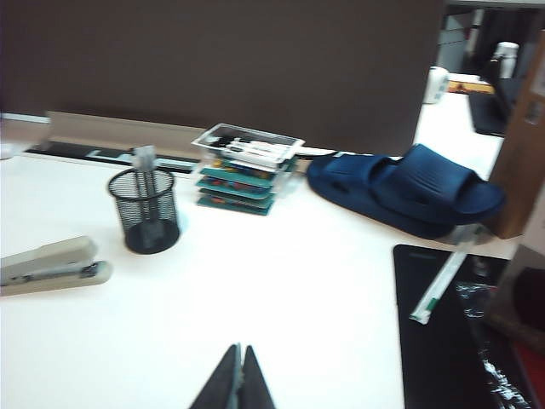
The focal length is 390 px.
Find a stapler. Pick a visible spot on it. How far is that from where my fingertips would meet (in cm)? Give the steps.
Where the fingertips would meet: pixel (241, 354), depth ~ 9.6 cm
Stapler: pixel (63, 264), depth ~ 49.3 cm
Forward = object depth - fingertip depth = 49.3 - 9.6 = 39.7 cm
Right of the fingertips ~ -26.2 cm
Down from the fingertips ~ 4.0 cm
Straight-line distance = sqrt(forward**2 + right**2 + down**2) = sqrt(39.7**2 + (-26.2)**2 + 4.0**2) = 47.7 cm
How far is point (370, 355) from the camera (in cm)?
43.3
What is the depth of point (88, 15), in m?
0.750
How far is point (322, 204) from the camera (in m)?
0.683
